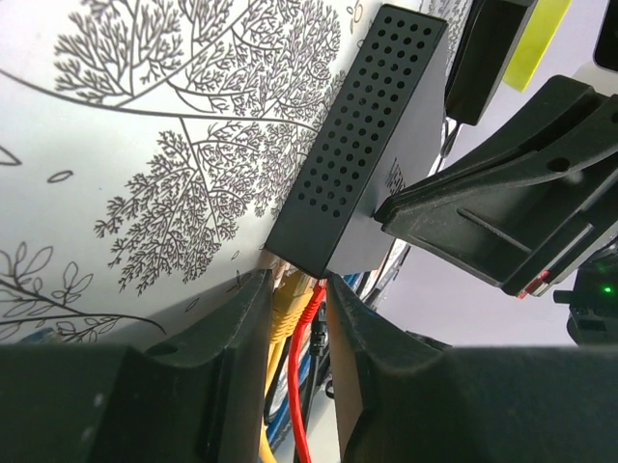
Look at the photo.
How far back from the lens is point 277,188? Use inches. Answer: Around 5.2 in
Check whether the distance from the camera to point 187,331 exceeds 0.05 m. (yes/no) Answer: Yes
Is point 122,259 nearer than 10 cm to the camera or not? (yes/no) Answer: Yes
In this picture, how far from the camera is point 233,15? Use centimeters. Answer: Around 7.6 cm
